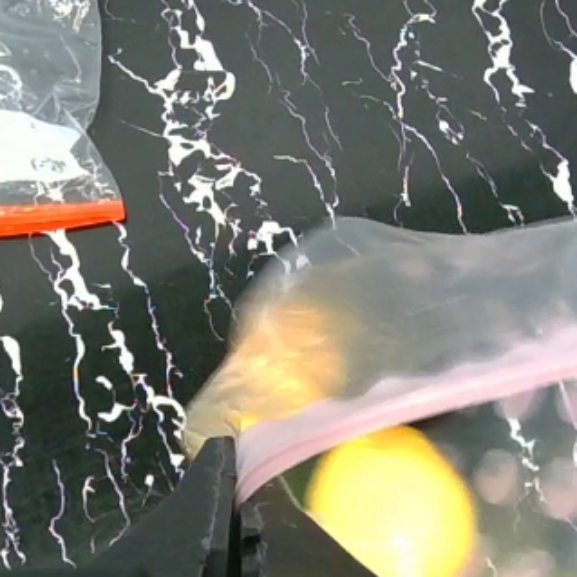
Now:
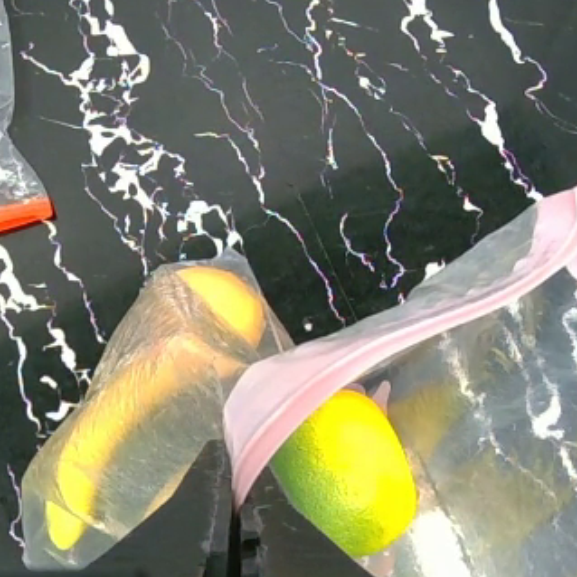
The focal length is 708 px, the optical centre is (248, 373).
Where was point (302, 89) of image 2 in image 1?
[383, 125]
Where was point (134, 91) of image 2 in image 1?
[217, 107]
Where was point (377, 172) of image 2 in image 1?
[448, 214]
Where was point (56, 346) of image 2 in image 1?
[115, 347]
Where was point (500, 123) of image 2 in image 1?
[571, 181]
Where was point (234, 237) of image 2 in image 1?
[303, 261]
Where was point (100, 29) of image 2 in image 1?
[189, 43]
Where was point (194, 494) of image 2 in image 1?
on the gripper
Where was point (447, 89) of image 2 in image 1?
[523, 142]
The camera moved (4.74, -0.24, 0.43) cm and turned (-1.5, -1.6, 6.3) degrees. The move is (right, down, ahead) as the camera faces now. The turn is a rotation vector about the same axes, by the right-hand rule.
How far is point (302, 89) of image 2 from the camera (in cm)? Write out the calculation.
In image 1: (383, 125)
Lens distortion: small
Without the rotation = (383, 125) rotated by (1.5, 1.6, -6.3) degrees = (375, 88)
Disparity in x = 375 - 302 = 73 px
Pixels from centre = 375 - 248 = 127 px
Depth = (focal length × move right - pixels from centre × move ahead) / disparity = (708 × 4.74 - 127 × 0.43) / 73 = (3355.92 - 54.61) / 73 = 3301.31 / 73 = 45.2 cm
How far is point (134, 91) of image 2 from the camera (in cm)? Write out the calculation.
In image 1: (217, 107)
Lens distortion: small
Without the rotation = (217, 107) rotated by (1.5, 1.6, -6.3) degrees = (206, 90)
Disparity in x = 206 - 134 = 72 px
Pixels from centre = 206 - 248 = -42 px
Depth = (focal length × move right - pixels from centre × move ahead) / disparity = (708 × 4.74 - (-42) × 0.43) / 72 = (3355.92 - (-18.06)) / 72 = 3373.98 / 72 = 46.9 cm
